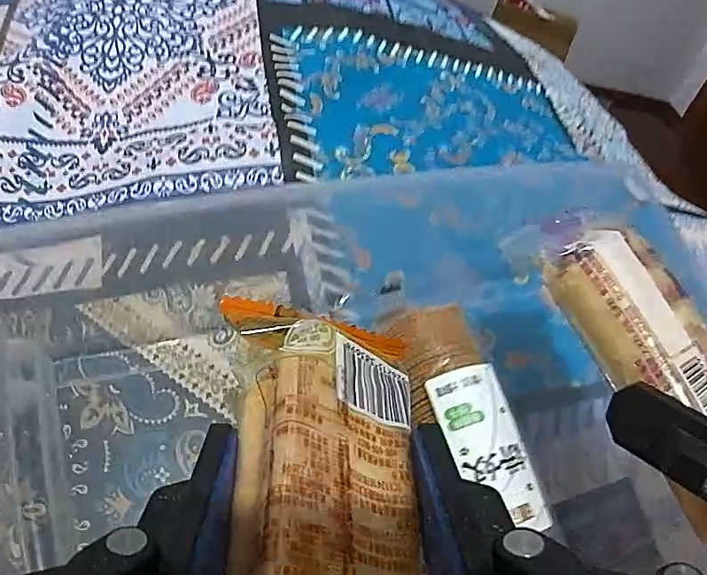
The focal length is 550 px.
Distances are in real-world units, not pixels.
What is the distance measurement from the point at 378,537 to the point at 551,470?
137 millimetres

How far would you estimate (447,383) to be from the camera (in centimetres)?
17.1

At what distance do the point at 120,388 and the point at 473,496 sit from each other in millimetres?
143

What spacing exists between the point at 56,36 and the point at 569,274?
0.970 ft

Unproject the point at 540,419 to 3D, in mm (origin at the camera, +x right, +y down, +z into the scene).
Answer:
(79, 55, 215)

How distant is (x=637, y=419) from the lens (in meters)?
0.125

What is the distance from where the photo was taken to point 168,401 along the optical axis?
0.186 m

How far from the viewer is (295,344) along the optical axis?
0.116 metres

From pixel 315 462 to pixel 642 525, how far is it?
180 millimetres

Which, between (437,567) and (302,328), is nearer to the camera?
(437,567)

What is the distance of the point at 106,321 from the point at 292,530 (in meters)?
0.143

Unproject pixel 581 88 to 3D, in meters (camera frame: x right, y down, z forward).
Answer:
(0.217, -0.188, 0.460)

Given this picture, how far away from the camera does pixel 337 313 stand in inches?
8.54

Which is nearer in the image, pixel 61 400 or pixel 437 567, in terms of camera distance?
pixel 437 567

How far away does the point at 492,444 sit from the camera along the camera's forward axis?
0.534ft

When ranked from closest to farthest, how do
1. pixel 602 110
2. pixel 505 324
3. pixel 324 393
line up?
pixel 324 393, pixel 505 324, pixel 602 110

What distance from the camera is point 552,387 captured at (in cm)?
22.5

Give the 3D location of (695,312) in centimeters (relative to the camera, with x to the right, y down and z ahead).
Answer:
(10.4, 0.7, 14.2)

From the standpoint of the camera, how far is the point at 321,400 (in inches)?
4.24

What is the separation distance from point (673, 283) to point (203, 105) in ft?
0.769

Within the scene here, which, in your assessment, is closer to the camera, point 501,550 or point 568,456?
point 501,550

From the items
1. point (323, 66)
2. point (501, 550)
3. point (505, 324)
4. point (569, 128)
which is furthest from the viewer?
point (569, 128)

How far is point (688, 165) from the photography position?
5.704 ft
